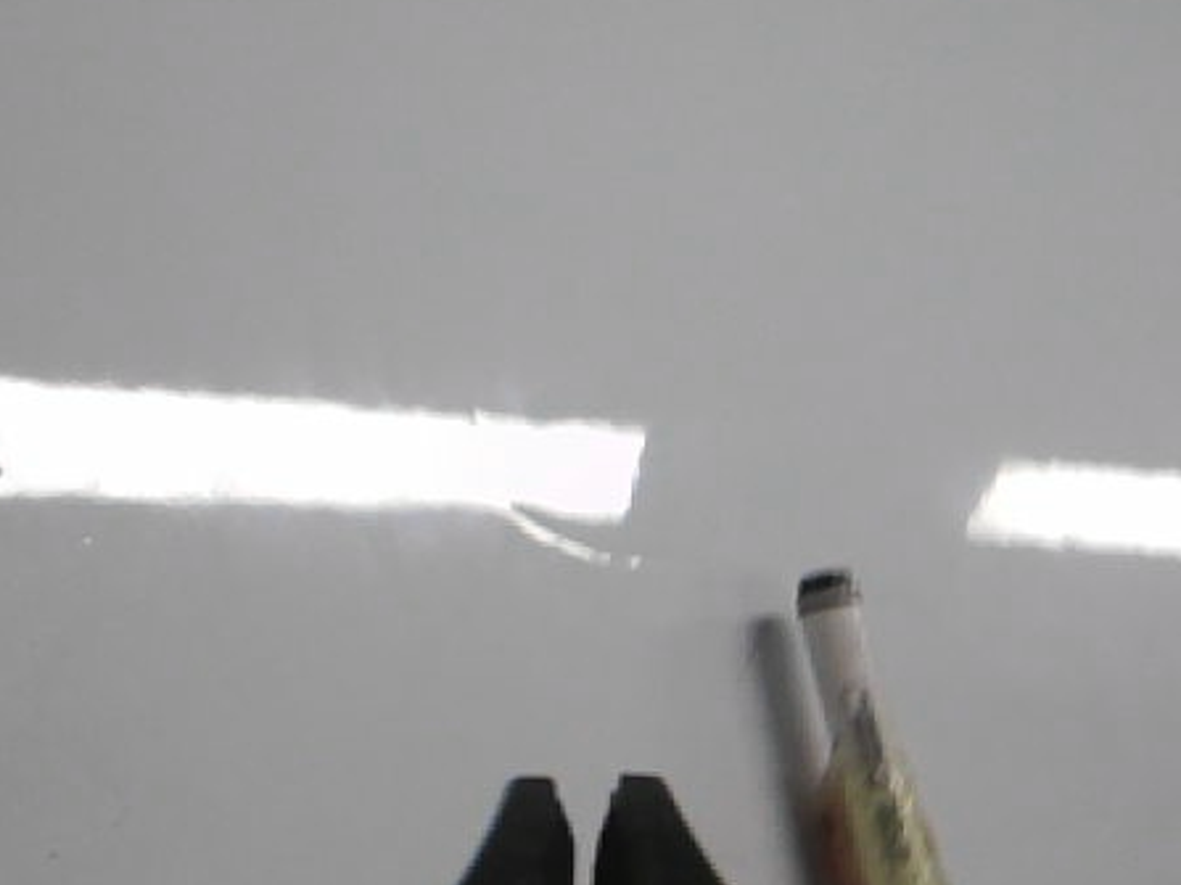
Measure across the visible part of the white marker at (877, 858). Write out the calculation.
True span ≈ 2.4 cm
Endpoints: (837, 871), (933, 841)
Span in pixels = √((933 - 837)² + (871 - 841)²) = 101 px
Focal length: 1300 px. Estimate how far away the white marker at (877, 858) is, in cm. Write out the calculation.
Depth = focal length × true span / span in pixels = 1300 × 2.4 / 101 = 30.9 cm
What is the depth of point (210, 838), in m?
0.240
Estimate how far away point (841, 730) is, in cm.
30.3
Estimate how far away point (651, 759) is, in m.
0.291
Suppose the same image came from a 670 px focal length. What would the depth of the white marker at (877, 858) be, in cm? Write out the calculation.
Depth = focal length × true span / span in pixels = 670 × 2.4 / 101 = 15.9 cm
